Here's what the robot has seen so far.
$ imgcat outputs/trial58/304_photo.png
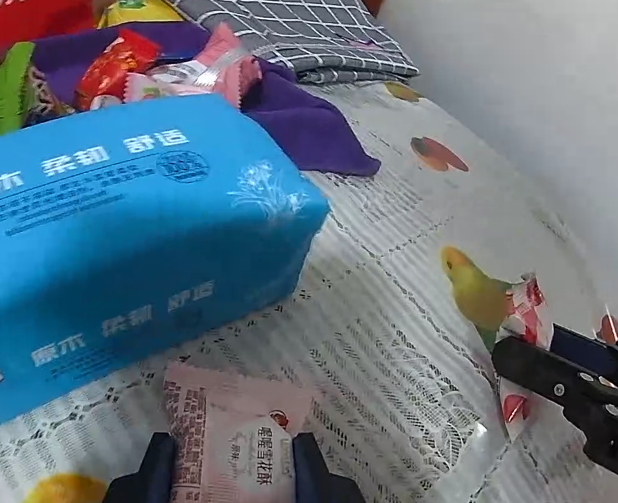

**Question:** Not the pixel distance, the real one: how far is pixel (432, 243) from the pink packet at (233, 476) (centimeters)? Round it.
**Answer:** About 19 centimetres.

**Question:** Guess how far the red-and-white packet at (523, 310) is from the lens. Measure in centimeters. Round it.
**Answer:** About 16 centimetres.

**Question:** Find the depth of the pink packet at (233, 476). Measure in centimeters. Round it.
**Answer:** About 10 centimetres.

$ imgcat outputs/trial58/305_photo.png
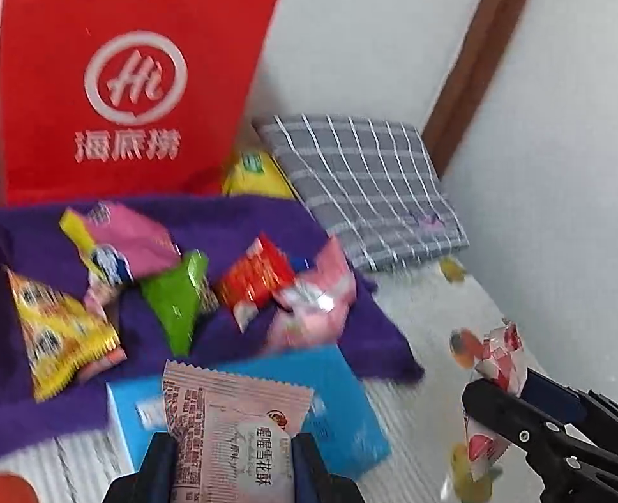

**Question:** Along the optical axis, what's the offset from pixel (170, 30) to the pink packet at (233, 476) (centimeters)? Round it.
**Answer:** About -17 centimetres.

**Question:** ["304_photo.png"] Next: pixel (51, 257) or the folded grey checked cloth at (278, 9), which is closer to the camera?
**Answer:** Pixel (51, 257).

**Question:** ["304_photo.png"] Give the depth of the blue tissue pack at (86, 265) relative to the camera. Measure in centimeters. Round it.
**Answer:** About 9 centimetres.

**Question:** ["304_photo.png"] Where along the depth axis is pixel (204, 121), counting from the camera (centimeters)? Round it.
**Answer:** About 14 centimetres.

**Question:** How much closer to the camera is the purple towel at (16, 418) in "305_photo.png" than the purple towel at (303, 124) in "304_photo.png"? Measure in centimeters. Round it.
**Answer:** 7 centimetres.

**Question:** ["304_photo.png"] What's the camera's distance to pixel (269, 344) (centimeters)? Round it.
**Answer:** About 15 centimetres.

